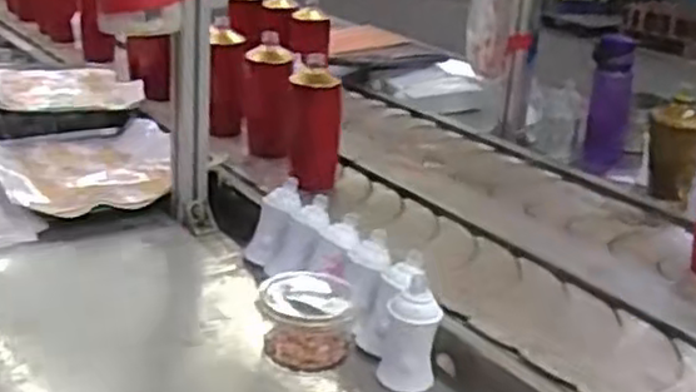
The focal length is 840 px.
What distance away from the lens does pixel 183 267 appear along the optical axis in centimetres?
110.2

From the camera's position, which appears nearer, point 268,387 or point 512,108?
point 268,387

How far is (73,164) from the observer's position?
134.8cm

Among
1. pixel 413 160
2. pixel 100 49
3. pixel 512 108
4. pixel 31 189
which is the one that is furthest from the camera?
pixel 100 49

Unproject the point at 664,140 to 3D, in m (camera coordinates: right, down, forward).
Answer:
(0.505, -0.088, 1.355)

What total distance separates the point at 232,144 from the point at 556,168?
1.876 ft

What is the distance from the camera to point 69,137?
1.502m

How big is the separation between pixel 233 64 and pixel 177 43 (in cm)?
37.2

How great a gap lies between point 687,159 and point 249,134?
721 mm

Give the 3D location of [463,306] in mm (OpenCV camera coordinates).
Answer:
(137, 131, 998)

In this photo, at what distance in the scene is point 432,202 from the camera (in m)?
1.246

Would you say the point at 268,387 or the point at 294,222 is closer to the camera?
the point at 268,387

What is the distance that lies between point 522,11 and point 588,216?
1.496 feet

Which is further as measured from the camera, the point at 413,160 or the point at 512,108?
the point at 512,108

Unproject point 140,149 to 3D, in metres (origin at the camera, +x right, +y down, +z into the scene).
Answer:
(-0.367, -0.082, 1.477)

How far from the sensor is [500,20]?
1.575 m

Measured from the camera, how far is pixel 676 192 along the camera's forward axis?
4.492ft

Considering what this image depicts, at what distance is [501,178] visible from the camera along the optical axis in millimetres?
1402

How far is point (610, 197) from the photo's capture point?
1355mm

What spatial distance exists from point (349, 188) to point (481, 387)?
1.618 ft

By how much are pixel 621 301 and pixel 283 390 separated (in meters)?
0.423

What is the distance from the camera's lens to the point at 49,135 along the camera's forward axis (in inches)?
60.09

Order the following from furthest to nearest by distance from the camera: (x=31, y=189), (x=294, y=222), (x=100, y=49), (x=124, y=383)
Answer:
1. (x=100, y=49)
2. (x=31, y=189)
3. (x=294, y=222)
4. (x=124, y=383)
